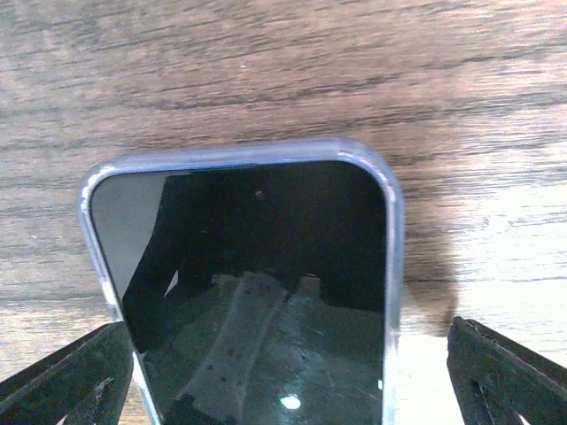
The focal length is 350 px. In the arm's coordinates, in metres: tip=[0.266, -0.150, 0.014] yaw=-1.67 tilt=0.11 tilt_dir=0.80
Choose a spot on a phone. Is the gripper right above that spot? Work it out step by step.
Phone: pixel (248, 266)
Going straight down, the gripper lands at: (289, 341)
Error right in the image: about -0.009 m
Error up in the image: about 0.026 m
Image right, in the arm's axes = (cos(yaw), sin(yaw)) = (cos(-1.67), sin(-1.67)) = (-0.099, -0.995)
Image up, in the arm's axes = (-sin(yaw), cos(yaw)) = (0.995, -0.099)
Move = error right * image right + error up * image up = -0.009 * (-0.099, -0.995) + 0.026 * (0.995, -0.099) = (0.027, 0.006) m
New position = tip + move = (0.266, -0.150) + (0.027, 0.006) = (0.293, -0.144) m
Distance to move = sqrt(0.027^2 + 0.006^2) = 0.028 m
Lined up (within 0.02 m)? 0.028 >= 0.02, so no
